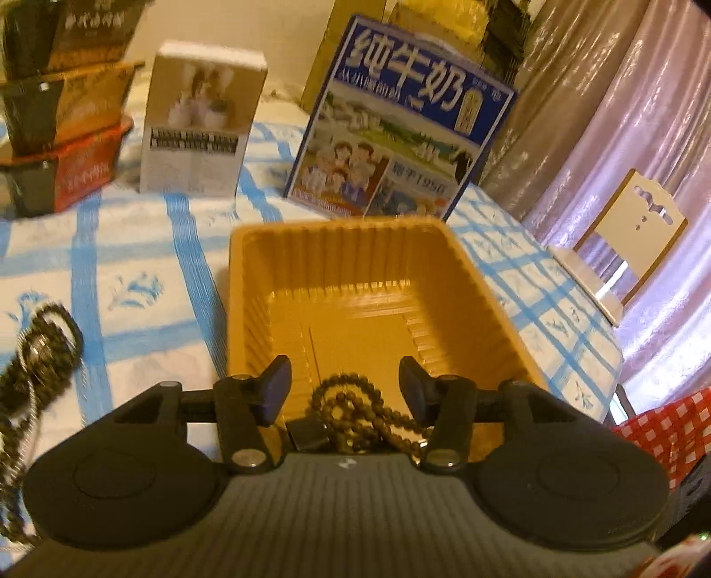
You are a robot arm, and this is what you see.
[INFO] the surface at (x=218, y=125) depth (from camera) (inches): 13.4
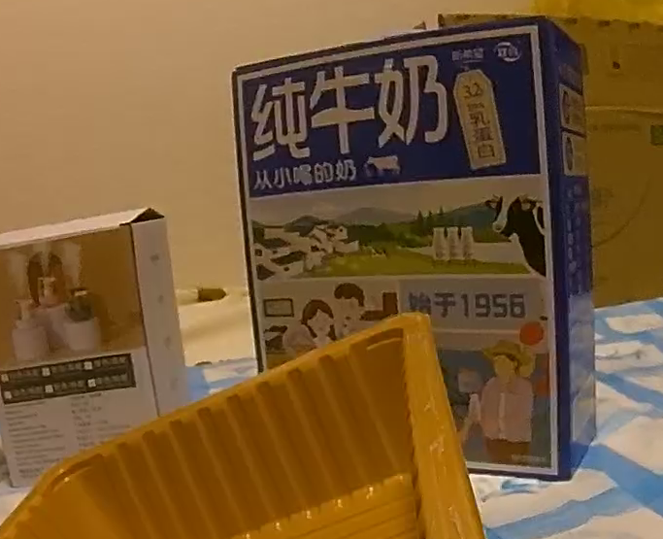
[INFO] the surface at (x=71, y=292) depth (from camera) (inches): 19.7
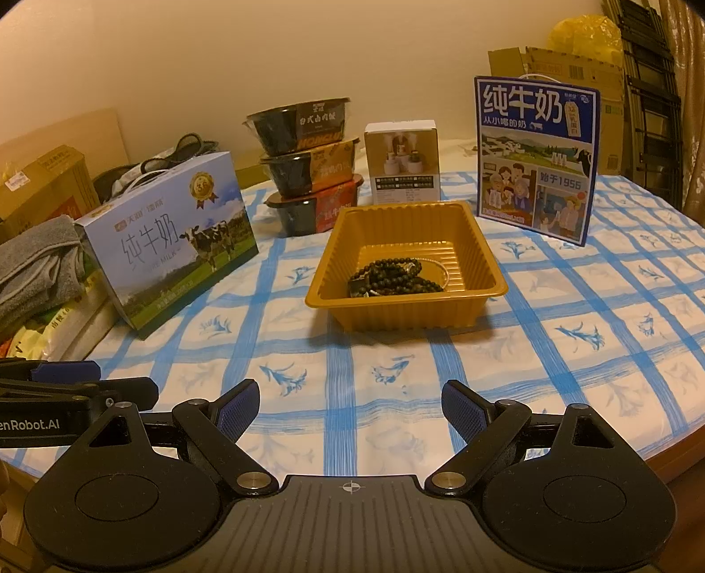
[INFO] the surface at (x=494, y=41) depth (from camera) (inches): 41.2
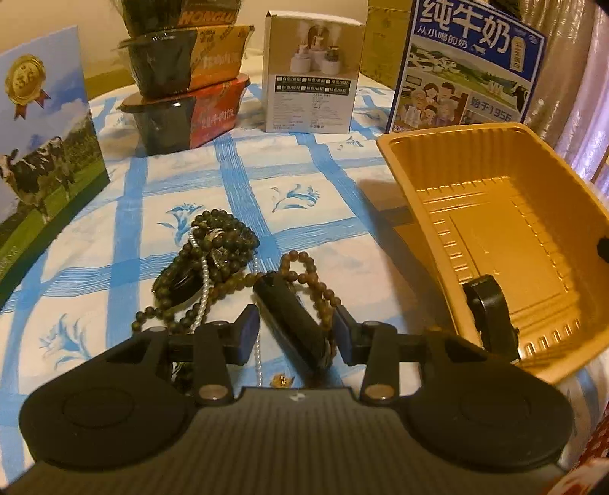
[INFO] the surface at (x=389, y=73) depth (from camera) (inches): 30.5
